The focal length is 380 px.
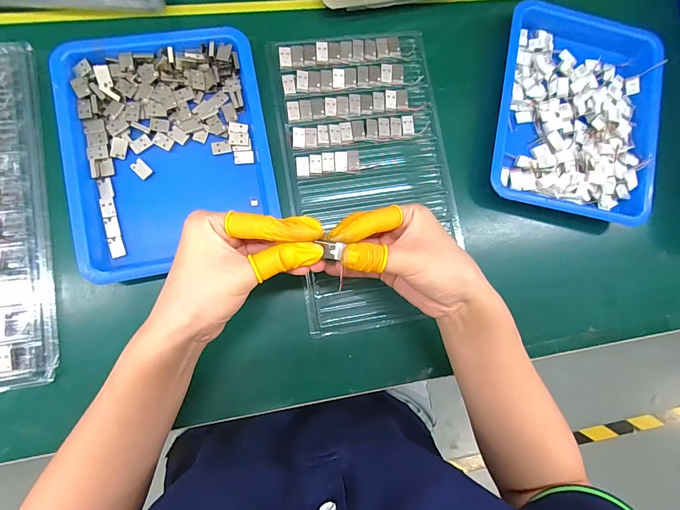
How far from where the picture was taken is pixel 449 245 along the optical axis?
278 mm

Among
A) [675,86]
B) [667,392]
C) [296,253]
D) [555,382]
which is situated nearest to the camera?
[296,253]

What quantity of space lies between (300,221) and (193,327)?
96 mm

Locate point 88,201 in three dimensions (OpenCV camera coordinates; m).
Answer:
(-0.221, -0.047, 0.330)

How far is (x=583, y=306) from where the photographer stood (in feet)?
1.286

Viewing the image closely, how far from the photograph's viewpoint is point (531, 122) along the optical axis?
1.307 feet

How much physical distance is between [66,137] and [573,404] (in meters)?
1.688

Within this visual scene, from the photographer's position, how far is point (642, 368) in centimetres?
123.9

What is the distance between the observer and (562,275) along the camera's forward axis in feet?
1.298

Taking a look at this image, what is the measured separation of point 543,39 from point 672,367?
1320mm

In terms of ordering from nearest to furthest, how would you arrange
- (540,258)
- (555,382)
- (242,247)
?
(242,247) < (540,258) < (555,382)

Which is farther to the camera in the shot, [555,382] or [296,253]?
[555,382]

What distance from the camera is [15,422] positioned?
322 millimetres

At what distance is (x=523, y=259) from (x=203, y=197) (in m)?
0.328

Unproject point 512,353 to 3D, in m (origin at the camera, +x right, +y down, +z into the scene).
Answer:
(0.132, 0.075, 0.287)

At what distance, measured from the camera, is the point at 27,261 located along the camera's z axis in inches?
12.68

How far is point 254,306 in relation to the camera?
0.358 metres

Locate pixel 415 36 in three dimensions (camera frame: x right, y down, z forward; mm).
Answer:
(80, -231, 397)

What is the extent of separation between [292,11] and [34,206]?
0.305 metres

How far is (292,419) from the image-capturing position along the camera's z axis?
1.084 feet

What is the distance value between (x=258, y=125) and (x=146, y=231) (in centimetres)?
14.3

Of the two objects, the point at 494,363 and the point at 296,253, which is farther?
the point at 494,363

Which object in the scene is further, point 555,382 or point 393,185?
point 555,382
